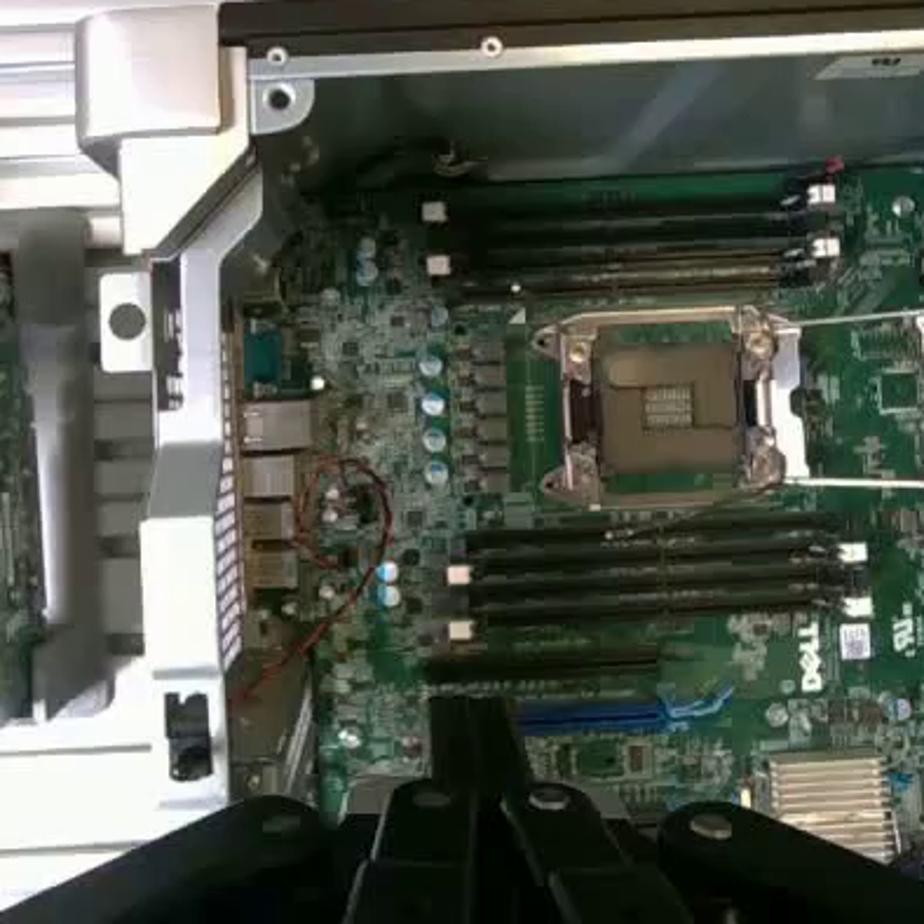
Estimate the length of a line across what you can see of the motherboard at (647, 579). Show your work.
True span ≈ 25.1 cm
Endpoints: (641, 177), (652, 822)
Span in the image = √((652 − 641)² + (822 − 177)²) = 645 px
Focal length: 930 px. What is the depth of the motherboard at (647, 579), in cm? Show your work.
Depth = focal length × true span / span in the image = 930 × 25.1 / 645 = 36.2 cm
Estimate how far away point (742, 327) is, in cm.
36.1
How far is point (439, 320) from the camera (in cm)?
36.2
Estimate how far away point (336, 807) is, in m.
0.354
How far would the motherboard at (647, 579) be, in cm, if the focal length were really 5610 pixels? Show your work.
Depth = focal length × true span / span in the image = 5610 × 25.1 / 645 = 218.3 cm
